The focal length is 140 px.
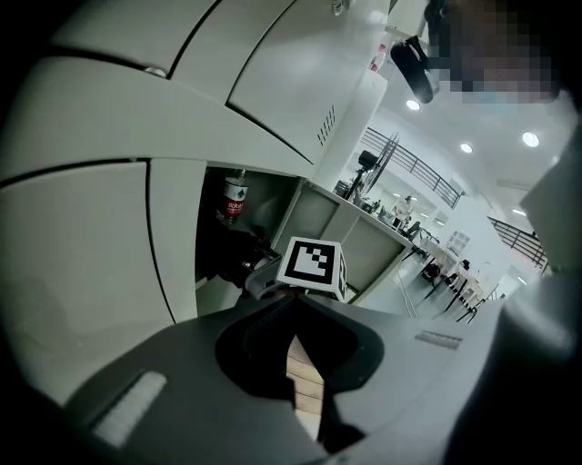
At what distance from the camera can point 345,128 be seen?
27.0cm

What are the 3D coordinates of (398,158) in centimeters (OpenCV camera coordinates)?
(414.9, -283.1, 418.5)

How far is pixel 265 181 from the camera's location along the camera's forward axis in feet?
1.139

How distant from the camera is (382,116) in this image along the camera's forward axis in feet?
11.967

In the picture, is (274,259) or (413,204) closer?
(274,259)

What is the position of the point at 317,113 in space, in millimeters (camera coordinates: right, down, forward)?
(32, -146, 139)

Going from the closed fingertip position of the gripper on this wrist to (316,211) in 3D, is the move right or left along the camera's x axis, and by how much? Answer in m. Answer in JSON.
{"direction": "right", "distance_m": 0.041}

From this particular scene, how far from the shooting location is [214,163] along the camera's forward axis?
2.63 inches

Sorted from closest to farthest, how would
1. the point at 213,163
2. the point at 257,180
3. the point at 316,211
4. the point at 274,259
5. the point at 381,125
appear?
the point at 213,163 → the point at 274,259 → the point at 316,211 → the point at 257,180 → the point at 381,125

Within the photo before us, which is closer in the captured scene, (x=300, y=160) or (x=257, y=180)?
(x=300, y=160)

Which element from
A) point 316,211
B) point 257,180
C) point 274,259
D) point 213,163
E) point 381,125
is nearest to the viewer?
point 213,163

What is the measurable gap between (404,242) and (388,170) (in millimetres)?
6050

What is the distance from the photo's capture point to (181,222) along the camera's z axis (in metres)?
0.064

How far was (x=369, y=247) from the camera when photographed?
0.780 feet

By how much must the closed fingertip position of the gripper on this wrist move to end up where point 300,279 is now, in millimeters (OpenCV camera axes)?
(1, -2, 29)

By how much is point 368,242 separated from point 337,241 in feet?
0.194

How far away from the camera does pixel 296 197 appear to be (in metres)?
0.288

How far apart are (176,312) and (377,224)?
29.7 centimetres

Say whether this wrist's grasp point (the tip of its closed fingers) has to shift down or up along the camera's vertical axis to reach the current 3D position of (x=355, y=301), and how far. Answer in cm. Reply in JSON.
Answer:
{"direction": "down", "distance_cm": 10.4}

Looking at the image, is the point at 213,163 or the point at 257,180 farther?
the point at 257,180

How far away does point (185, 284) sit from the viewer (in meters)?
0.088

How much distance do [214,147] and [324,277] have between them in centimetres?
14.2

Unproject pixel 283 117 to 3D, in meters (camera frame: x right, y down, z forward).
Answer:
(-0.007, -0.092, 0.092)

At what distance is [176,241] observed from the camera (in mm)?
66

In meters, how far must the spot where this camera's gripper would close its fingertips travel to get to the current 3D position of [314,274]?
0.035

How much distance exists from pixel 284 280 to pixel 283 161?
12.7 cm

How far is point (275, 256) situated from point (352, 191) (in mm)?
1400
